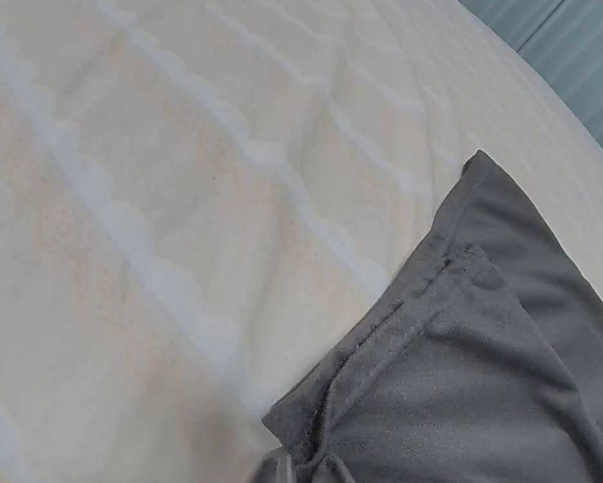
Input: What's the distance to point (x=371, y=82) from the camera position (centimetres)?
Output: 26.2
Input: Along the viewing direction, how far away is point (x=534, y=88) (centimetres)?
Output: 72.2
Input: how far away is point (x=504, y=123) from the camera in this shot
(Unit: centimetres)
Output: 38.6
